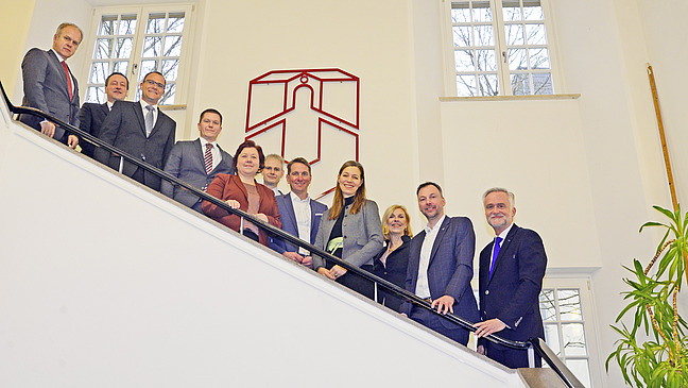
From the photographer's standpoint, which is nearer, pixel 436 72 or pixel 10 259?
pixel 10 259

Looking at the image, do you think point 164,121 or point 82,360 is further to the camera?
point 164,121

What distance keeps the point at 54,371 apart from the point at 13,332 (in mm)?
319

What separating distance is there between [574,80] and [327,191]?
2796 millimetres

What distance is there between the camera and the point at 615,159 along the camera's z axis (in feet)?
19.1

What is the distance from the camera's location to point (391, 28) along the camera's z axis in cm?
676

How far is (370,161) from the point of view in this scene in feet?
20.5

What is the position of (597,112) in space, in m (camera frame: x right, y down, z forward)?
(2.37, -0.77, 6.16)

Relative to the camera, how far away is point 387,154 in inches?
245

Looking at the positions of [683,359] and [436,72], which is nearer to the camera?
[683,359]

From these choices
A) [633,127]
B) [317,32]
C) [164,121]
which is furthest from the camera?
[317,32]

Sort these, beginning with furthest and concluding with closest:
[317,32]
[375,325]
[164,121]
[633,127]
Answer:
1. [317,32]
2. [633,127]
3. [164,121]
4. [375,325]

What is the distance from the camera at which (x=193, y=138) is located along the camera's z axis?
6.20 m

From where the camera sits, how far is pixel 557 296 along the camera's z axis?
600cm

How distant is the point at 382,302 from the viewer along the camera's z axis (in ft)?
12.5

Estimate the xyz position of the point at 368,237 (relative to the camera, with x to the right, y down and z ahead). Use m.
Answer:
(0.14, 0.25, 3.78)

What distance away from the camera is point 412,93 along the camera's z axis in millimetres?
6445

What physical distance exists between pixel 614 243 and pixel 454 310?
291 cm

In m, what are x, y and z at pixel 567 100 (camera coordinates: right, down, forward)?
(2.22, -0.93, 6.52)

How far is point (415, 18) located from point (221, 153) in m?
3.32

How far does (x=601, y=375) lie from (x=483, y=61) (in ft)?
11.1

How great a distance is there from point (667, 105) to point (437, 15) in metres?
2.73

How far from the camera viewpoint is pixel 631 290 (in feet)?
17.5
